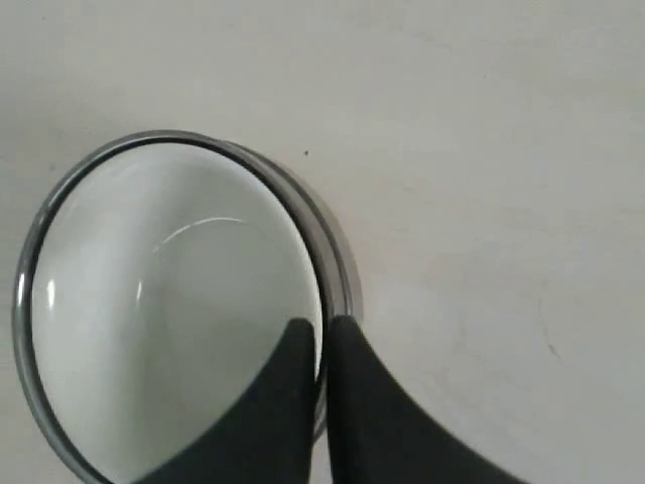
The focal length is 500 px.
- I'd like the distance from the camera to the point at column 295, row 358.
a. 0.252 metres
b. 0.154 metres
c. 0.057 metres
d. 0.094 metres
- d
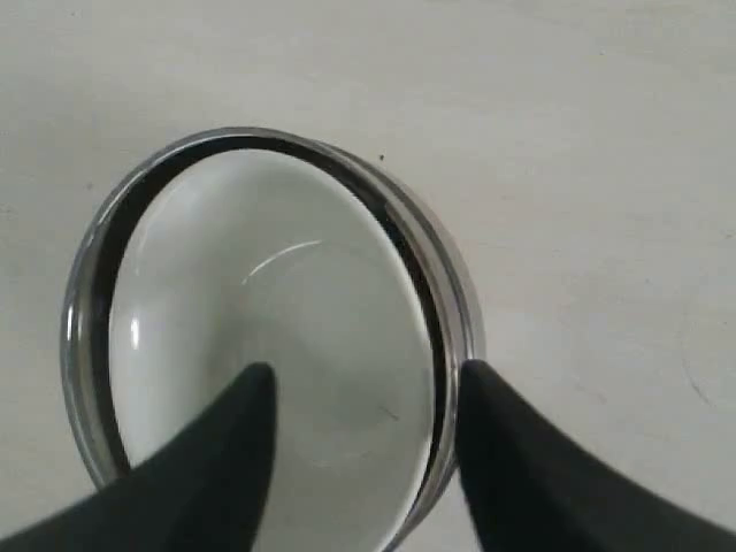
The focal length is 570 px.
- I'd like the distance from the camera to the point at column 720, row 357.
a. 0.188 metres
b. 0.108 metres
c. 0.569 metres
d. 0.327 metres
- a
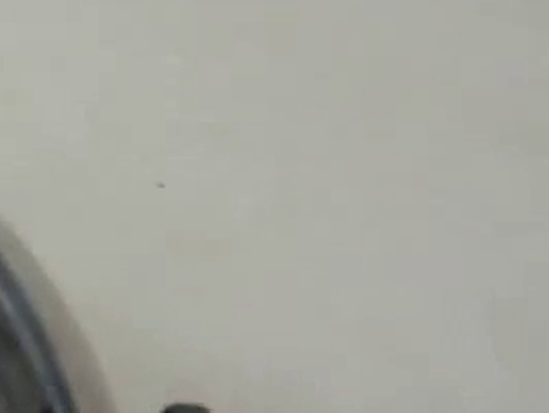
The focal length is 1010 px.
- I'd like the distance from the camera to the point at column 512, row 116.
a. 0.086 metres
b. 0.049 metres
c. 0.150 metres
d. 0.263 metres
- d
